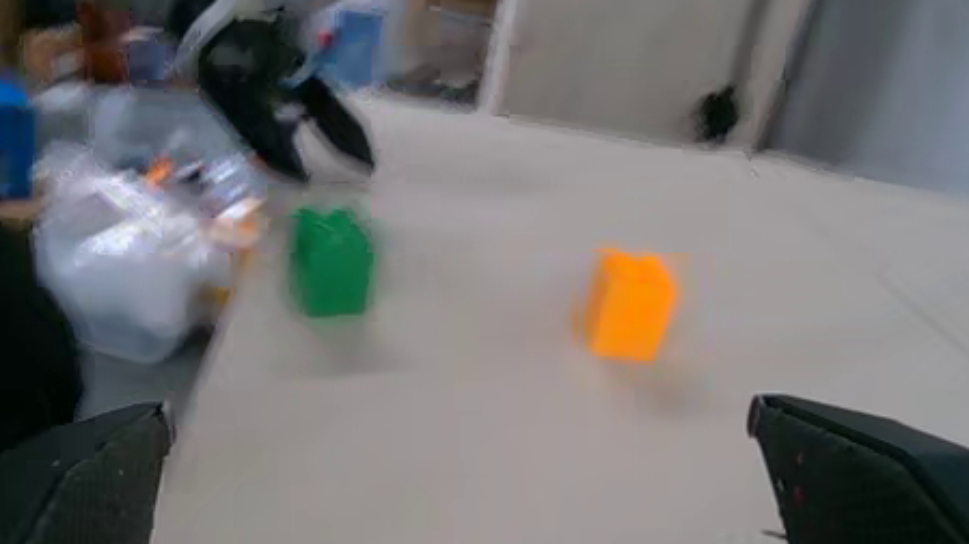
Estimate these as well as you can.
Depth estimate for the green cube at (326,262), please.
36 cm

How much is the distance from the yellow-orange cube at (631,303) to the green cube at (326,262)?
13 cm

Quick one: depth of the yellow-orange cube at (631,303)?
37 cm

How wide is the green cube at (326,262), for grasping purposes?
4 cm

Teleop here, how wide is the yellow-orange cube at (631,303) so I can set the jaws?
4 cm

